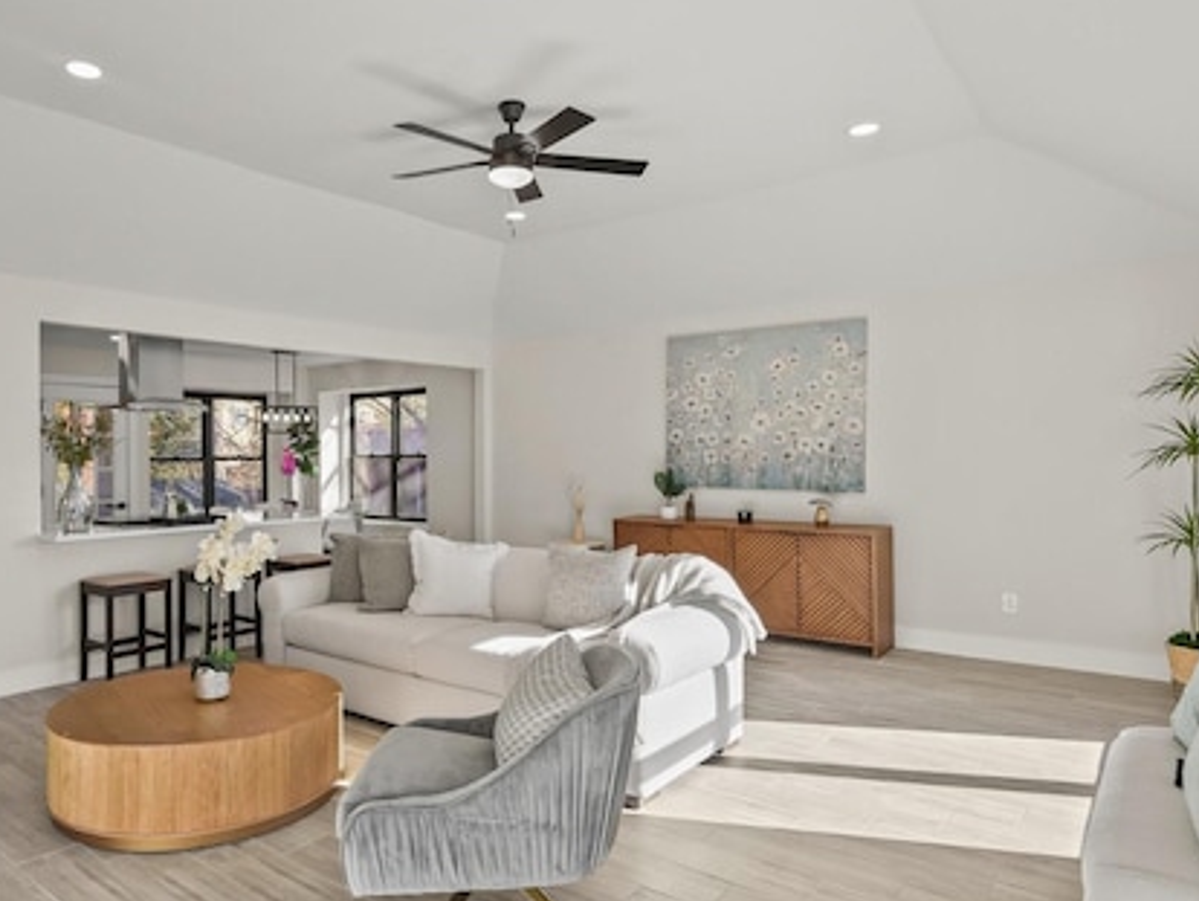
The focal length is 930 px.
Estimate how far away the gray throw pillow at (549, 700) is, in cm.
256.1
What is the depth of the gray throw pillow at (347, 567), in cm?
510.2
